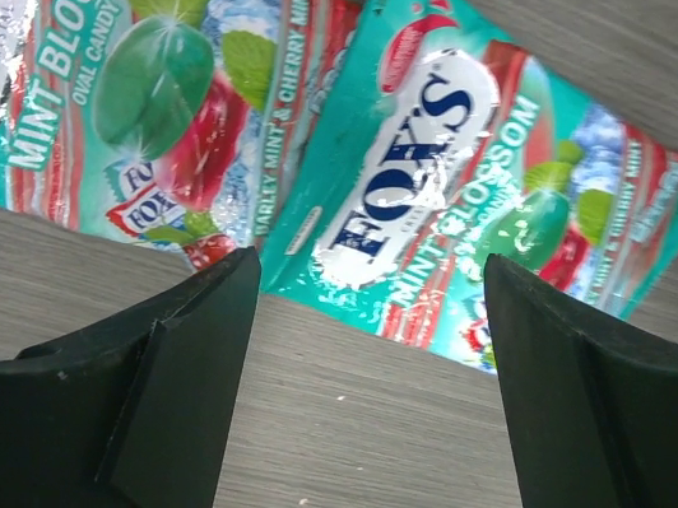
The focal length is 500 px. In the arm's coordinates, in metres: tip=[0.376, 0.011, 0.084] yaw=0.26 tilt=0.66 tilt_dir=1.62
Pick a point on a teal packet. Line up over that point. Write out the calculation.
Teal packet: at (454, 154)
Spot straight below the gripper: (353, 224)
Offset right in the picture ≈ 0.037 m
Offset up in the picture ≈ 0.026 m
Picture right, in the arm's axes = (cos(yaw), sin(yaw)) = (cos(0.26), sin(0.26)) = (0.966, 0.257)
Picture up, in the arm's axes = (-sin(yaw), cos(yaw)) = (-0.257, 0.966)
Move = offset right × picture right + offset up × picture up = 0.037 × (0.966, 0.257) + 0.026 × (-0.257, 0.966) = (0.029, 0.035) m
Goal = tip + move = (0.376, 0.011) + (0.029, 0.035) = (0.405, 0.046) m
Length of the move = √(0.029² + 0.035²) = 0.045 m
Already lined up (within 0.02 m)? 0.045 ≥ 0.02, so no
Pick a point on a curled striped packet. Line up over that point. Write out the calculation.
Curled striped packet: at (153, 59)
Spot straight below the gripper: (353, 224)
Offset right in the picture ≈ -0.064 m
Offset up in the picture ≈ 0.058 m
Picture right, in the arm's axes = (cos(yaw), sin(yaw)) = (cos(0.26), sin(0.26)) = (0.966, 0.257)
Picture up, in the arm's axes = (-sin(yaw), cos(yaw)) = (-0.257, 0.966)
Move = offset right × picture right + offset up × picture up = -0.064 × (0.966, 0.257) + 0.058 × (-0.257, 0.966) = (-0.077, 0.040) m
Goal = tip + move = (0.376, 0.011) + (-0.077, 0.040) = (0.299, 0.051) m
Length of the move = √((-0.077)² + 0.040²) = 0.087 m
Already lined up (within 0.02 m)? 0.087 ≥ 0.02, so no
